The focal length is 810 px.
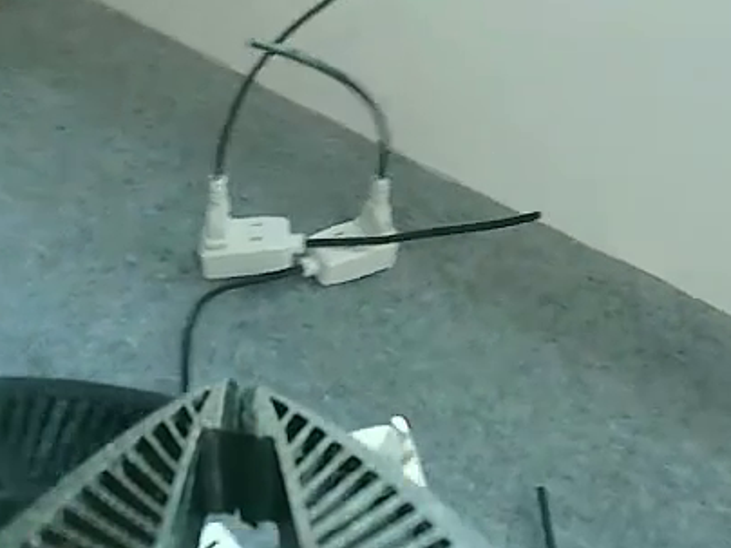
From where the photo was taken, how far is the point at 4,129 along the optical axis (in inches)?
22.27

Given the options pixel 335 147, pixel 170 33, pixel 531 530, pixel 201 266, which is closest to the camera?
pixel 531 530

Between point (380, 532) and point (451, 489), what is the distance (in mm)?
335

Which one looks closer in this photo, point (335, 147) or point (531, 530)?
point (531, 530)

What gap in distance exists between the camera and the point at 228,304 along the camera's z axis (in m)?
0.47

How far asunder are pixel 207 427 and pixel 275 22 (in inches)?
24.25

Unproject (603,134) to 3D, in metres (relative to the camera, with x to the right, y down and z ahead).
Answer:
(0.164, -0.097, 0.575)

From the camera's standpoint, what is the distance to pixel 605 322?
535mm

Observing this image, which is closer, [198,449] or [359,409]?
[198,449]

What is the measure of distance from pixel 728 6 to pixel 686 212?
0.14 metres

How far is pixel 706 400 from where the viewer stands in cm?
50.3

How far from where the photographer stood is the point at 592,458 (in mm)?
450

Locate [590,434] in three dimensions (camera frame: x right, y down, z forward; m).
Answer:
(0.123, 0.088, 0.462)

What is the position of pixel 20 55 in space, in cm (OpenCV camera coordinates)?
(-28.1, -17.8, 64.3)

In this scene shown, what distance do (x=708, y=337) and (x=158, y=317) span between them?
350mm

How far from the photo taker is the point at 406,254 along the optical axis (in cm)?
54.0

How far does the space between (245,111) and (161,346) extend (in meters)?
0.26

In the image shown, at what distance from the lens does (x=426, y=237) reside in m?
0.56

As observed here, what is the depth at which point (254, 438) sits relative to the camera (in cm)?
11.4

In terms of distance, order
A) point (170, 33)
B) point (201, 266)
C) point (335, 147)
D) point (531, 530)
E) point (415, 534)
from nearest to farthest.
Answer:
point (415, 534) < point (531, 530) < point (201, 266) < point (335, 147) < point (170, 33)

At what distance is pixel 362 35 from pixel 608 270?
0.26 m

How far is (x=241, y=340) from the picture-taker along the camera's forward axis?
0.46 meters

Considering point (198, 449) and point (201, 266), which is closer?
point (198, 449)
